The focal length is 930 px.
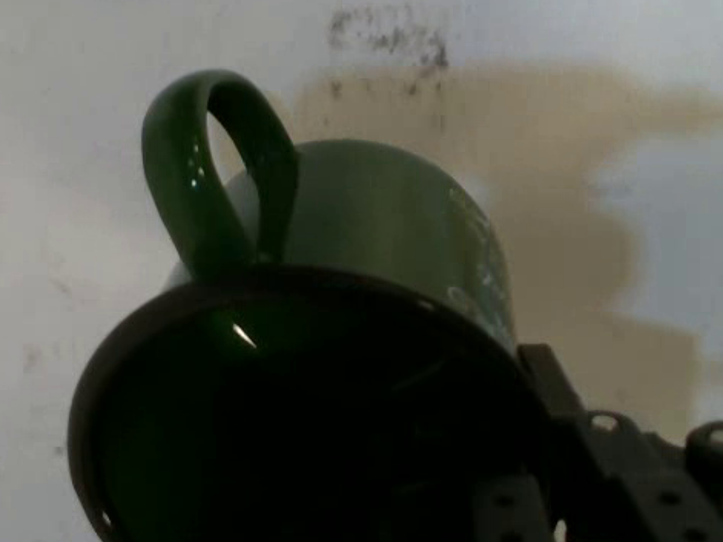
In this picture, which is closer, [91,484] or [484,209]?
[91,484]

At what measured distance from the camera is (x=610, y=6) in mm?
252

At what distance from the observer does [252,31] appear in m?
0.267

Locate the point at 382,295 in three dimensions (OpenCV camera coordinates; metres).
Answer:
(0.003, 0.004, 0.142)

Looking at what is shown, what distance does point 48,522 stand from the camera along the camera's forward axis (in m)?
0.326

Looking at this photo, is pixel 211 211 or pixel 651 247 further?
pixel 651 247

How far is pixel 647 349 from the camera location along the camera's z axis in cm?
27.8

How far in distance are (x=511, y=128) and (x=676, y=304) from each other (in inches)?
2.76

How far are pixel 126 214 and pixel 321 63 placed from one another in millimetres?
78

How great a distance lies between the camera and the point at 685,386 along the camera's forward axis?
0.279 m

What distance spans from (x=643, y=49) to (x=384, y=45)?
0.071 meters

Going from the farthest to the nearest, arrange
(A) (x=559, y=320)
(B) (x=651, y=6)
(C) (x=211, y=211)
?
(A) (x=559, y=320) → (B) (x=651, y=6) → (C) (x=211, y=211)

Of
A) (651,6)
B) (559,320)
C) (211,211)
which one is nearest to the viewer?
(211,211)

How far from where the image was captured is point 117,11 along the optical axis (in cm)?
27.2

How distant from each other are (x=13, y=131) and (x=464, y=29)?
5.60 inches

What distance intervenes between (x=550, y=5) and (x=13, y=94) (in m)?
0.163

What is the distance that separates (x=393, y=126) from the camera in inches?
10.60

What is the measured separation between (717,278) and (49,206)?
0.202 m

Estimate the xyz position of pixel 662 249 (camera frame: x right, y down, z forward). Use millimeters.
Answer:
(86, -6, 268)

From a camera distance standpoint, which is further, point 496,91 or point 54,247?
point 54,247

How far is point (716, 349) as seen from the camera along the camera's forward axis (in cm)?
27.5

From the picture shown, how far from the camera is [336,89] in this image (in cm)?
26.9

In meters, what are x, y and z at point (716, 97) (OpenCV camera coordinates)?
(0.096, -0.047, 0.255)
